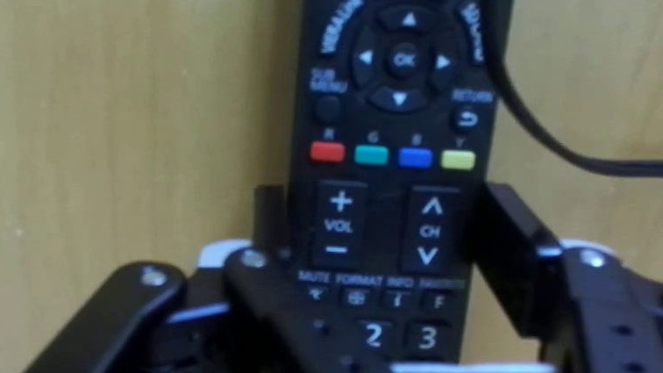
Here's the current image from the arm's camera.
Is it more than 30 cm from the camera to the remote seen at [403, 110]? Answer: no
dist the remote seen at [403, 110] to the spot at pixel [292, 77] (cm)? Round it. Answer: 4 cm
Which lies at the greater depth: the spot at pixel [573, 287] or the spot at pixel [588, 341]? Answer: the spot at pixel [573, 287]
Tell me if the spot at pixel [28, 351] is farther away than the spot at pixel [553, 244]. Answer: yes
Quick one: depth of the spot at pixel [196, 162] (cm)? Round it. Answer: 18 cm
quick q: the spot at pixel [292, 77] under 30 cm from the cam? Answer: yes
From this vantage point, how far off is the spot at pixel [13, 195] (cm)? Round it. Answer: 18 cm
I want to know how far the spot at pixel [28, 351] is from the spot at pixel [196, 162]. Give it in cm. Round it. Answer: 8 cm
